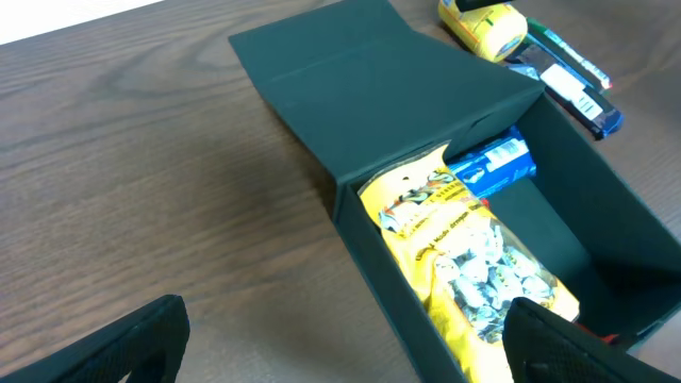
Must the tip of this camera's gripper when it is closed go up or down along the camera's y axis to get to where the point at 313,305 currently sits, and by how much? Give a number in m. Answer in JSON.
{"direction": "down", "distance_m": 0.059}

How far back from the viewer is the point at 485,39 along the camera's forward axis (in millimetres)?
377

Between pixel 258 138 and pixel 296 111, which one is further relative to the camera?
pixel 258 138

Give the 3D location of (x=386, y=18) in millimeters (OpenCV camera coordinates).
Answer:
(54, -216, 428)

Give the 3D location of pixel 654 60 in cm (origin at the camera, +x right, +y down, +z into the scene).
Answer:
(40.7, -17.2, 44.6)

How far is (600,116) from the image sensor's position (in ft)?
1.200

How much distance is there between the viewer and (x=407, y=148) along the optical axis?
257 mm

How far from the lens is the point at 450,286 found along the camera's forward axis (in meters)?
0.224

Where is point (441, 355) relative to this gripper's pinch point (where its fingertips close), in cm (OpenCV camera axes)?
(6.0, 6.4, 11.1)

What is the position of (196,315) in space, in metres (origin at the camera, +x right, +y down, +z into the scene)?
(-0.116, 0.097, 0.271)

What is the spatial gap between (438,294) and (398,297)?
28 millimetres

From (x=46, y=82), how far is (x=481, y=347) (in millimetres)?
454

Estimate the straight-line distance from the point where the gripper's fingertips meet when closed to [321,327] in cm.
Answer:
19.8

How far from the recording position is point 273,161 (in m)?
0.333

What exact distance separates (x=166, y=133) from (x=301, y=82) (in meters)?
0.142

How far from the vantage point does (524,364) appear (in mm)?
85

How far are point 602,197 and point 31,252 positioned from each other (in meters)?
0.472

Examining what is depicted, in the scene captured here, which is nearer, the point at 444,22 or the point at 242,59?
the point at 242,59

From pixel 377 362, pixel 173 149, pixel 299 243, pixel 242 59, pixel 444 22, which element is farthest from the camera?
pixel 444 22

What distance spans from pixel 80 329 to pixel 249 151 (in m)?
0.195

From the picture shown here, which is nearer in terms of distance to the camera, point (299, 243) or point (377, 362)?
point (377, 362)

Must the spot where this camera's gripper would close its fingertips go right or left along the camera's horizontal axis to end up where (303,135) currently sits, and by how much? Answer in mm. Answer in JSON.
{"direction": "left", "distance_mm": 31}

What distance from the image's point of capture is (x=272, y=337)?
271 millimetres

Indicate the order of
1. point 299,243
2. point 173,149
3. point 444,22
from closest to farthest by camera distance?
point 299,243
point 173,149
point 444,22

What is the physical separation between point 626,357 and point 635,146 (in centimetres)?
43.5

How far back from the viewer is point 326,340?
0.274 m

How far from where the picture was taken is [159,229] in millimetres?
296
